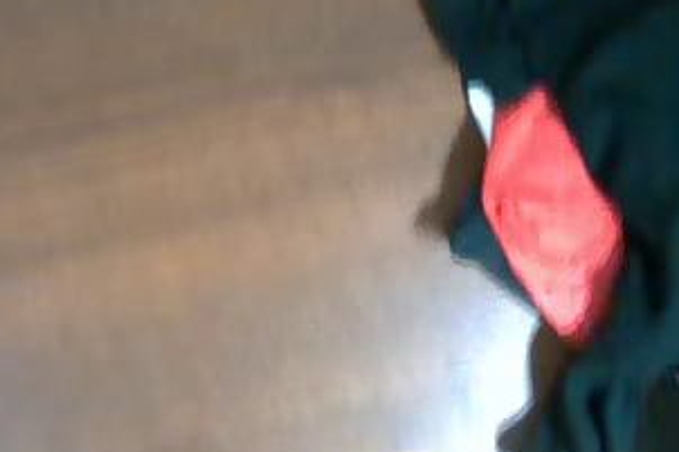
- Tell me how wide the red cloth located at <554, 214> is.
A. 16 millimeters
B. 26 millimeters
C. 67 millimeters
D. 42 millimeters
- C
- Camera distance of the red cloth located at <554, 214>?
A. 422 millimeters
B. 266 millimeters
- A
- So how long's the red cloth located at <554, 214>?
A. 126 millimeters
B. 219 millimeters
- A
